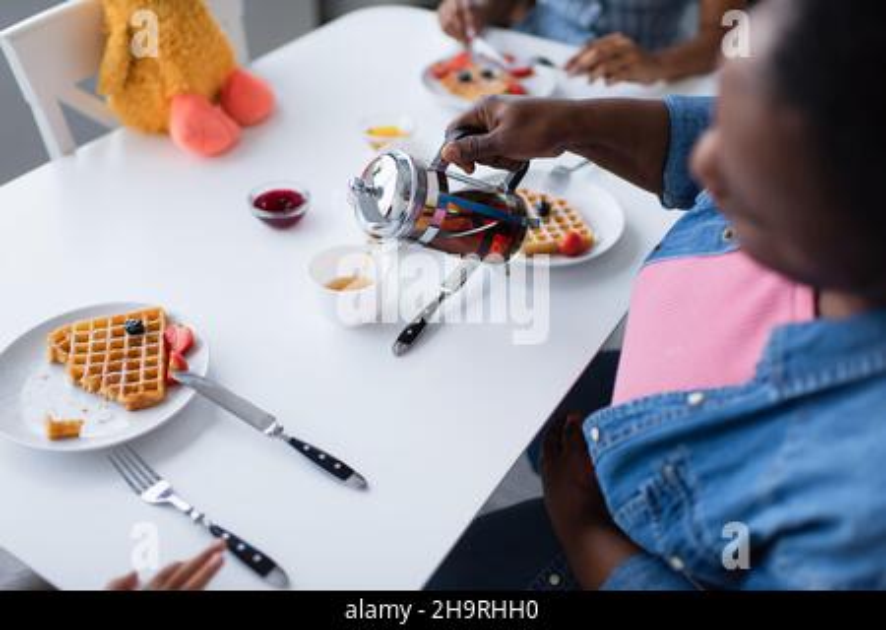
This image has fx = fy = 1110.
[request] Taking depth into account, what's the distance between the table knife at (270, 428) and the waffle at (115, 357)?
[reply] around 18 cm
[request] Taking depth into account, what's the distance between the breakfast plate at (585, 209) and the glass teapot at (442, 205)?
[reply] around 30 cm
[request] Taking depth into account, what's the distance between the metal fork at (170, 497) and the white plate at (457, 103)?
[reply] around 73 cm
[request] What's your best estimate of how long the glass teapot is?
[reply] around 18 cm
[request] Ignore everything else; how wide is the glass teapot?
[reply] around 12 cm
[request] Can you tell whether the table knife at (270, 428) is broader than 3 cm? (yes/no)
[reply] no
